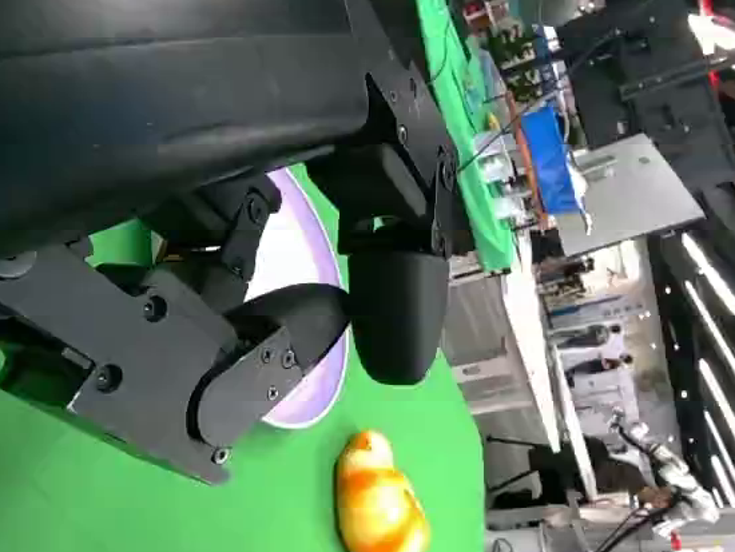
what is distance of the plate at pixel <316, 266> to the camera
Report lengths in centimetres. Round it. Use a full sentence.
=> Looking through the camera, the plate at pixel <316, 266> is about 44 cm away.
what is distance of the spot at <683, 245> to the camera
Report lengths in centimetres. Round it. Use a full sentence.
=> Looking through the camera, the spot at <683, 245> is about 440 cm away.
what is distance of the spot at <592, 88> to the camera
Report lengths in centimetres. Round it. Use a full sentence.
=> Looking through the camera, the spot at <592, 88> is about 221 cm away.
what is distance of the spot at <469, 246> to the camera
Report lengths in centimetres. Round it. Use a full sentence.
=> Looking through the camera, the spot at <469, 246> is about 112 cm away.
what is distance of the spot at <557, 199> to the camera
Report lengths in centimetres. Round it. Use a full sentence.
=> Looking through the camera, the spot at <557, 199> is about 112 cm away.
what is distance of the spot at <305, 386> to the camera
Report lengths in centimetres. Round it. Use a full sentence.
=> Looking through the camera, the spot at <305, 386> is about 37 cm away.
